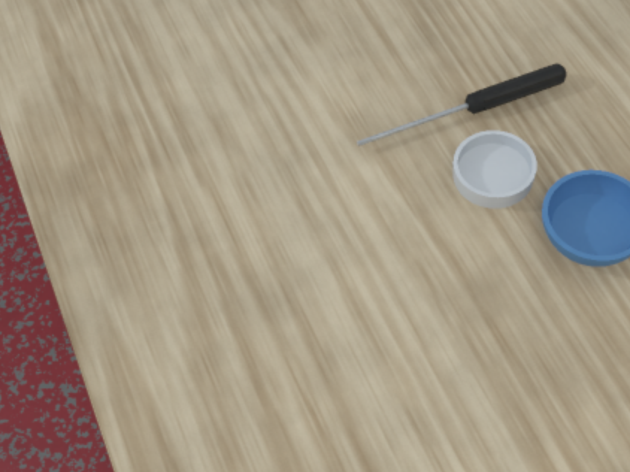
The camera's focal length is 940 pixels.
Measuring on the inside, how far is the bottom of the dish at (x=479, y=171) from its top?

About 1.0 cm

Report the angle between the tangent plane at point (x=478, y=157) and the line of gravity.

About 90 deg

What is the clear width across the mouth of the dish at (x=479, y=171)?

About 5.0 cm

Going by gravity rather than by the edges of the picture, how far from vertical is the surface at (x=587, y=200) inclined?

About 88 deg

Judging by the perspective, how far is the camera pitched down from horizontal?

About 57 deg

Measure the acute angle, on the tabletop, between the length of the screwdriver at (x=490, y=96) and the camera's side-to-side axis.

About 21 deg

